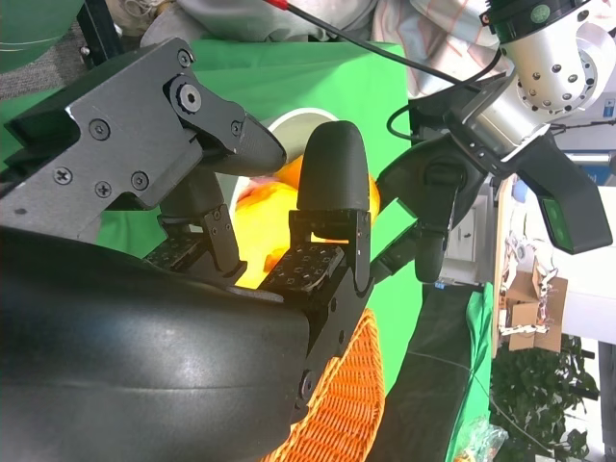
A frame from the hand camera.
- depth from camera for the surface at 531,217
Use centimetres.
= 210.1
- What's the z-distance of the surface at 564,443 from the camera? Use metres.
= 3.514
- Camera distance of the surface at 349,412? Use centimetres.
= 48.5
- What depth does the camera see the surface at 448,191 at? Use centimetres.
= 31.2
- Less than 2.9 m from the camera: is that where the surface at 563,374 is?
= no
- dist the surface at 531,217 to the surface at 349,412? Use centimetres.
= 203.1
